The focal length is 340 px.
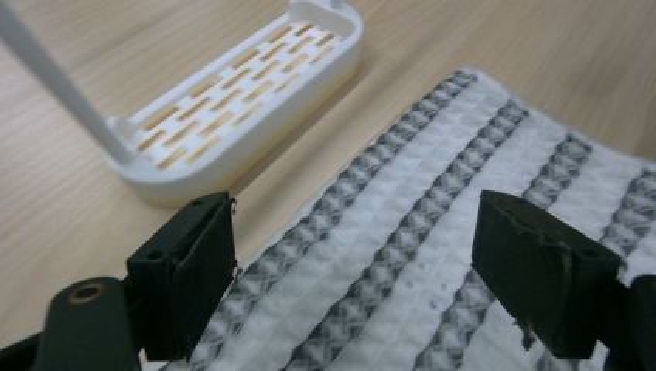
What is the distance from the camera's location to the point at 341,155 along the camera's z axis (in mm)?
183

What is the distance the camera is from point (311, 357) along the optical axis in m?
0.128

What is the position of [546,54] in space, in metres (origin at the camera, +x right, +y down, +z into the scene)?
(0.147, -0.088, 0.224)

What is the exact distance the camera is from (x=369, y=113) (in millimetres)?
198

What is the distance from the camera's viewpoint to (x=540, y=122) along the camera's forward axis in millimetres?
185

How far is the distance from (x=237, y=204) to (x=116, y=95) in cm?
11.7

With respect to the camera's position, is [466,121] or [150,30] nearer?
[466,121]

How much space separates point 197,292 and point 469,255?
0.391 feet

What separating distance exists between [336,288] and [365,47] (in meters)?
0.166

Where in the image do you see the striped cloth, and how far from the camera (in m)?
(403, 255), 0.149 m

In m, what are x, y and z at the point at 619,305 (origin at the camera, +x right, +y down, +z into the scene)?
(0.054, 0.022, 0.062)

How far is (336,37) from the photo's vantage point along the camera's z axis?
216 mm

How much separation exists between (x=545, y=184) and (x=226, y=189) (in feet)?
0.520

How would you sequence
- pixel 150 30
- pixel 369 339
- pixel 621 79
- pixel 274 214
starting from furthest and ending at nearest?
pixel 150 30
pixel 621 79
pixel 274 214
pixel 369 339

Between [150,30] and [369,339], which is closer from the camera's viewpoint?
[369,339]

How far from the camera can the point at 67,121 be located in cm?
19.8

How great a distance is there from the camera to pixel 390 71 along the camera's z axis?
0.710 ft

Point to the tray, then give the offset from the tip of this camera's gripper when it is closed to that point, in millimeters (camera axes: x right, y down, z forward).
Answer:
(240,101), offset (-58, -55, 74)

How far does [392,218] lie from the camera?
158 mm
